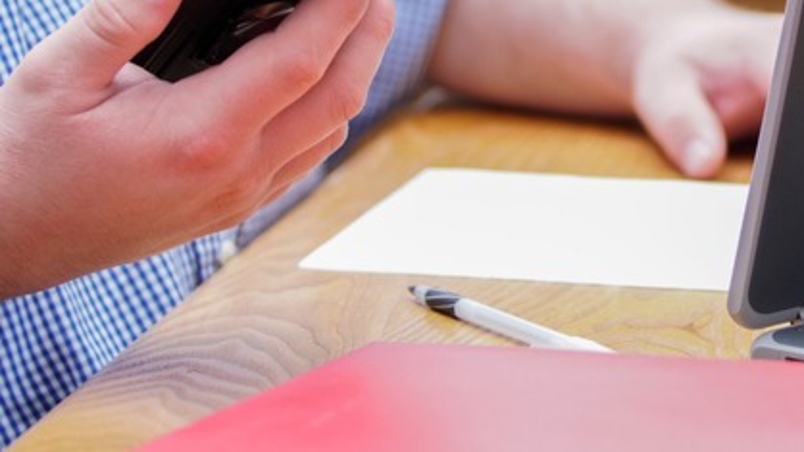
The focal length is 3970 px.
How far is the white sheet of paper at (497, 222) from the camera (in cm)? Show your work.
Opposite edges: (309, 253), (731, 272)
True size across the view ~ 17.5 cm
Size in pixels = sqrt((731 - 309)**2 + (272 - 253)**2) = 422 px
Depth = focal length * true size / size in pixels = 3970 * 17.5 / 422 = 164.6 cm
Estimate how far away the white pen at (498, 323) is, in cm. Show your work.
Opposite edges: (411, 286), (606, 352)
True size across the view ~ 7.7 cm
Size in pixels = sqrt((606 - 411)**2 + (352 - 286)**2) = 206 px
Depth = focal length * true size / size in pixels = 3970 * 7.7 / 206 = 148.4 cm
